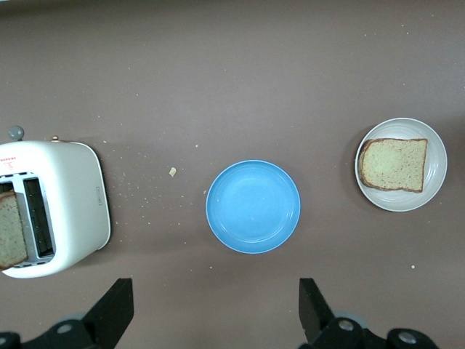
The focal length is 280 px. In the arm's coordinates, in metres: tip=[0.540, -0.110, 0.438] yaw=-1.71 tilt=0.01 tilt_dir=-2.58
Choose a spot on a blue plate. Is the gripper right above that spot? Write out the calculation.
Blue plate: pixel (252, 209)
Spot straight below the gripper: (229, 187)
Offset right in the image ≈ 0.048 m
Offset up in the image ≈ -0.048 m
Image right, in the arm's axes = (cos(yaw), sin(yaw)) = (cos(-1.71), sin(-1.71)) = (-0.139, -0.990)
Image up, in the arm's axes = (-sin(yaw), cos(yaw)) = (0.990, -0.139)
Move = offset right · image right + offset up · image up = 0.048 · (-0.139, -0.990) + (-0.048) · (0.990, -0.139) = (-0.054, -0.041) m
New position = tip + move = (0.540, -0.110) + (-0.054, -0.041) = (0.486, -0.151) m
Length of the move = √((-0.054)² + (-0.041)²) = 0.068 m
Lined up (within 0.02 m)? 0.068 ≥ 0.02, so no
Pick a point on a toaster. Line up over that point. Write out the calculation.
Toaster: pixel (55, 177)
Spot straight below the gripper: (229, 187)
Offset right in the image ≈ -0.275 m
Offset up in the image ≈ 0.040 m
Image right, in the arm's axes = (cos(yaw), sin(yaw)) = (cos(-1.71), sin(-1.71)) = (-0.139, -0.990)
Image up, in the arm's axes = (-sin(yaw), cos(yaw)) = (0.990, -0.139)
Move = offset right · image right + offset up · image up = -0.275 · (-0.139, -0.990) + 0.040 · (0.990, -0.139) = (0.078, 0.267) m
New position = tip + move = (0.540, -0.110) + (0.078, 0.267) = (0.618, 0.157) m
Length of the move = √(0.078² + 0.267²) = 0.278 m
Lined up to begin with (within 0.02 m)? 0.278 ≥ 0.02, so no
